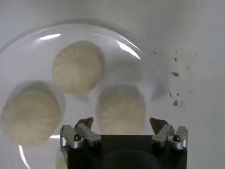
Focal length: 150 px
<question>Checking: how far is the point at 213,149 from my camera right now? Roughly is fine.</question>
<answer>0.29 m.</answer>
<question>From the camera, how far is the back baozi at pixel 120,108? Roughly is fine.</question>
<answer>0.26 m.</answer>
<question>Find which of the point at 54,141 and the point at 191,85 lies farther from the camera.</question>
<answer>The point at 191,85.</answer>
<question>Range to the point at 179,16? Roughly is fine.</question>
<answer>0.30 m.</answer>
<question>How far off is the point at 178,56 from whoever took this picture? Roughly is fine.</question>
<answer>0.29 m.</answer>
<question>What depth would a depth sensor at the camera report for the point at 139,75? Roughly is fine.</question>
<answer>0.27 m.</answer>
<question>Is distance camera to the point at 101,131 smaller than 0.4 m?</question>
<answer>Yes.</answer>
